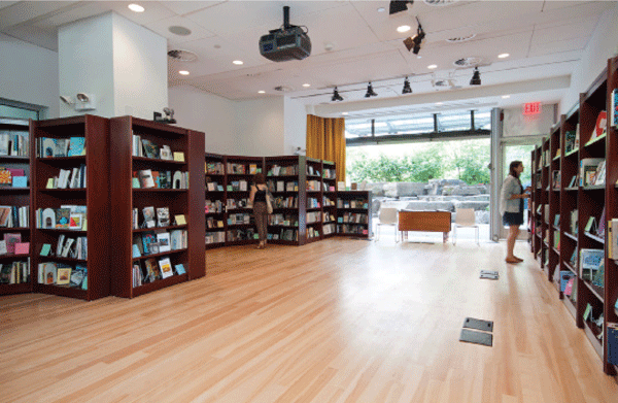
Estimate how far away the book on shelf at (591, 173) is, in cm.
298.2
